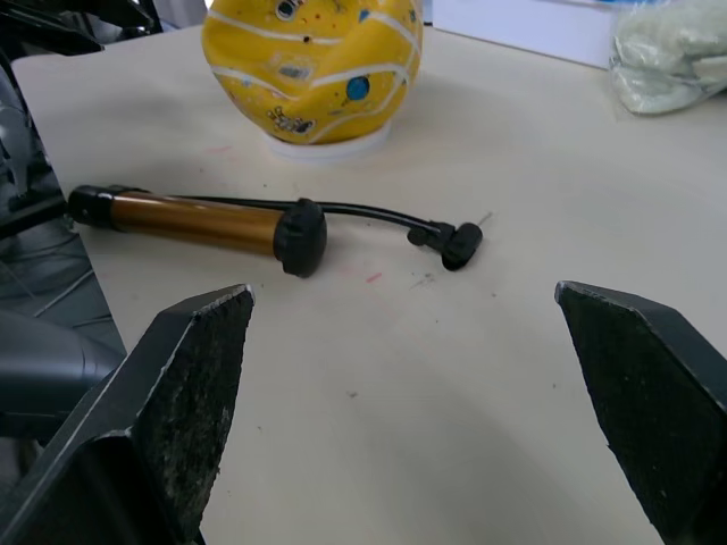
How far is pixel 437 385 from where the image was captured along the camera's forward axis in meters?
0.203

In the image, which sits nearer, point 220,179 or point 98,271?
point 98,271

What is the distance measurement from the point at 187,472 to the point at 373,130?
13.06 inches

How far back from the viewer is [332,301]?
9.82 inches

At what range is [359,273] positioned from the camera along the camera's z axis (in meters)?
0.264

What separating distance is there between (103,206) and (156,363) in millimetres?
280

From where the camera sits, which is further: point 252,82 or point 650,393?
point 252,82

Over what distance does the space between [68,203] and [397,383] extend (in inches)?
10.30

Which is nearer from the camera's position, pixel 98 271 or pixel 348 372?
pixel 348 372

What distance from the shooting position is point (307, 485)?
0.173 meters

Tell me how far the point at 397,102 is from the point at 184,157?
7.58 inches

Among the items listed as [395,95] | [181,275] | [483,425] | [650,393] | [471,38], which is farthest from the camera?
[471,38]

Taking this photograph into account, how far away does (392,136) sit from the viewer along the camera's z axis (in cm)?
39.6

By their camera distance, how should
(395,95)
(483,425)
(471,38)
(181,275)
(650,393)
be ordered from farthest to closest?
(471,38) > (395,95) > (181,275) > (483,425) > (650,393)

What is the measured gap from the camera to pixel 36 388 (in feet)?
1.287

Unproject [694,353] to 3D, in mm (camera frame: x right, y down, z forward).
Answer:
(50, 13, 66)

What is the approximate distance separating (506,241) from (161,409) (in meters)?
0.244

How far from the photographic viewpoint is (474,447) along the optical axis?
17.8cm

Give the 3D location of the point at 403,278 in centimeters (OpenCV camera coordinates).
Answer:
(2.3, 0.6, 25.8)

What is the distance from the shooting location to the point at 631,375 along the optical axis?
2.98 inches

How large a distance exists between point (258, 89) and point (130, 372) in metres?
0.306

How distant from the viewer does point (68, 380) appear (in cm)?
41.1

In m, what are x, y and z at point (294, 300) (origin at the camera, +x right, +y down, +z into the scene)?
(-0.039, 0.018, 0.252)
